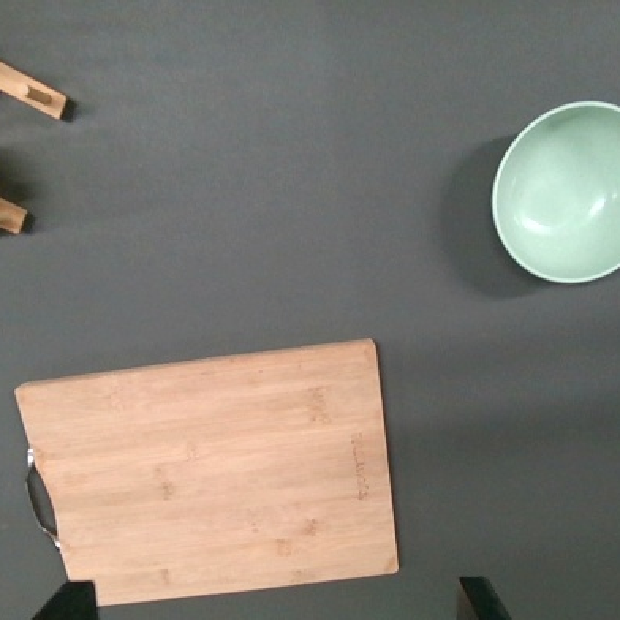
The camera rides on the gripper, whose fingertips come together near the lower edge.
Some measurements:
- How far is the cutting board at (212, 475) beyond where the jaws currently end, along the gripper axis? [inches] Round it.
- 16 in more.
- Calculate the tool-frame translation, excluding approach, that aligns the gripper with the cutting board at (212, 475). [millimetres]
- The alignment correction needed for the cutting board at (212, 475) in the gripper's own frame is 90 mm left and 58 mm down.
